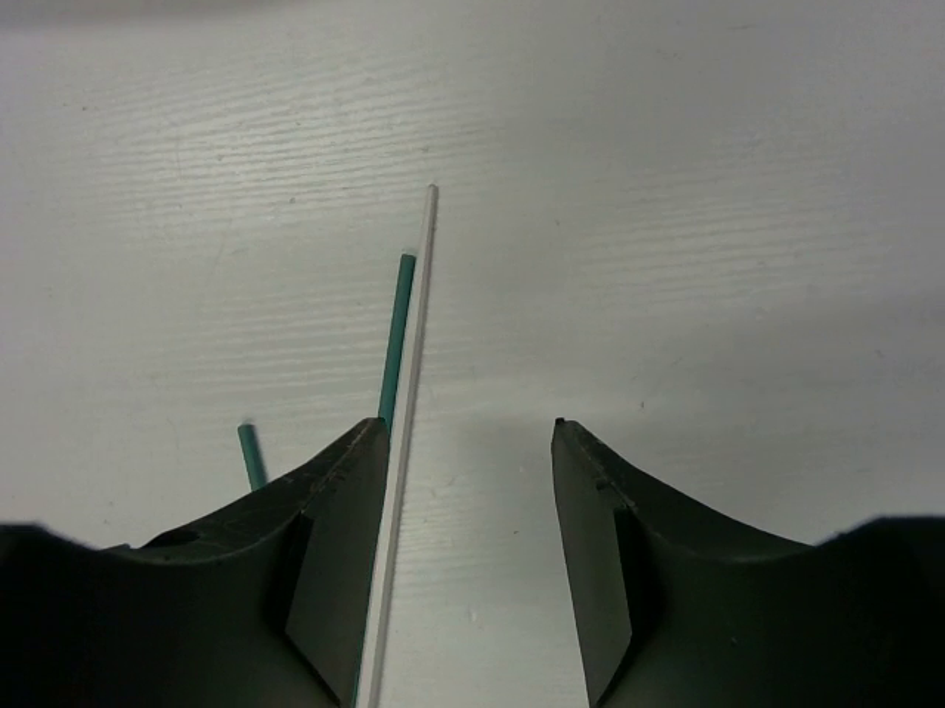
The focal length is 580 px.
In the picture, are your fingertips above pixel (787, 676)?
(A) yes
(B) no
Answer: A
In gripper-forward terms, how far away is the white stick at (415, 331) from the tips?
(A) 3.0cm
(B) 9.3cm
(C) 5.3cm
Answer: C
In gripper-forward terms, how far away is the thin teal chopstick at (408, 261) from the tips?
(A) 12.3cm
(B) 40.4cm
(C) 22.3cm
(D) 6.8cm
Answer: D
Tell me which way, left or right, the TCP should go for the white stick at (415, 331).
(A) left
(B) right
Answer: A
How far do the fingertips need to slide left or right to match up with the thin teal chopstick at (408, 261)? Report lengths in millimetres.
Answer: 20mm to the left.
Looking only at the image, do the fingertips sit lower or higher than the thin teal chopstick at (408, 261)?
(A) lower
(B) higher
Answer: A
